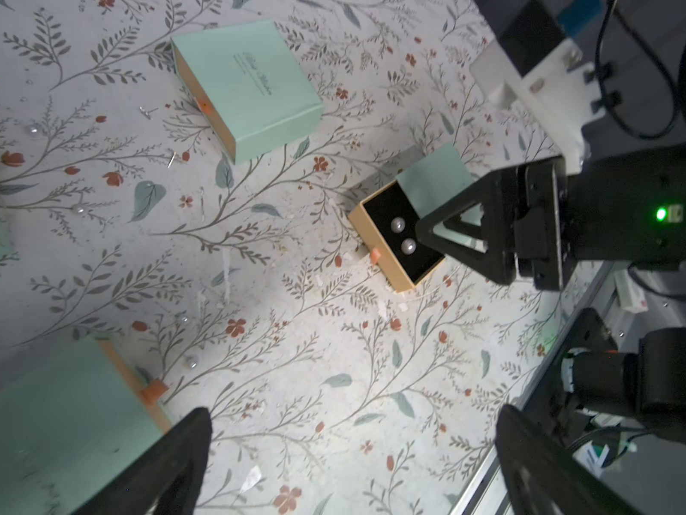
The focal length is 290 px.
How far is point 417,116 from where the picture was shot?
35.5cm

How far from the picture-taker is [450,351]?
293 mm

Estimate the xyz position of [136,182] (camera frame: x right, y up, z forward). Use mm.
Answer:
(-156, 53, 224)

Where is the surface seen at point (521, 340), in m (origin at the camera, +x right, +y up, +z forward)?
(0.210, -0.090, 0.332)

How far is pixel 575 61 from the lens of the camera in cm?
16.2

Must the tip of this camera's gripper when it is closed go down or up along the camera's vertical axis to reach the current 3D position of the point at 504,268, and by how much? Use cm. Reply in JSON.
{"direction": "up", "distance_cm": 4.5}

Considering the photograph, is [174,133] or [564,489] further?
[174,133]

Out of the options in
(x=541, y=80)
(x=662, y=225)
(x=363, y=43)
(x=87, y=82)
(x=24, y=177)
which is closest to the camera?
(x=662, y=225)

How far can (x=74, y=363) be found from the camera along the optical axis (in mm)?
161

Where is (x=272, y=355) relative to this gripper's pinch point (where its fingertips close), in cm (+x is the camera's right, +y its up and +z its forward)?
(-5.8, -2.3, 13.6)

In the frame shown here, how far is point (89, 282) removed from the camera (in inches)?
7.87

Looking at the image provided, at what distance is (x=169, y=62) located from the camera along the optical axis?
0.840ft

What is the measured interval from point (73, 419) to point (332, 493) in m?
0.176

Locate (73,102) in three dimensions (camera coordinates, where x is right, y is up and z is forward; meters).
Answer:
(-0.201, 0.108, 0.221)

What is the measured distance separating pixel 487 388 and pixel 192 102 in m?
0.382

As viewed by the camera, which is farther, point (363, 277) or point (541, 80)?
point (363, 277)

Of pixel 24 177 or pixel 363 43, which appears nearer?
pixel 24 177

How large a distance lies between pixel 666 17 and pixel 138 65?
0.602 m

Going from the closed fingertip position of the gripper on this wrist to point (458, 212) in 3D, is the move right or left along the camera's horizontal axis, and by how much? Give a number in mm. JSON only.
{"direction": "right", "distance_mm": 69}

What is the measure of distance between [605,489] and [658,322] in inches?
23.26

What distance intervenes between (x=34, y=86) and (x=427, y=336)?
367mm

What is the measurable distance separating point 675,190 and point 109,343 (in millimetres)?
308

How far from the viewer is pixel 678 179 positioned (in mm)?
119

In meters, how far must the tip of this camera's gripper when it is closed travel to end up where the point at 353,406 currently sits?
0.164

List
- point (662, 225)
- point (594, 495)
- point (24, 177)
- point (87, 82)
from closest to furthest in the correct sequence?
1. point (594, 495)
2. point (662, 225)
3. point (24, 177)
4. point (87, 82)

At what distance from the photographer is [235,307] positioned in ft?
0.752

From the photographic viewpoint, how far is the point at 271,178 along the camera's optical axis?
0.265 meters
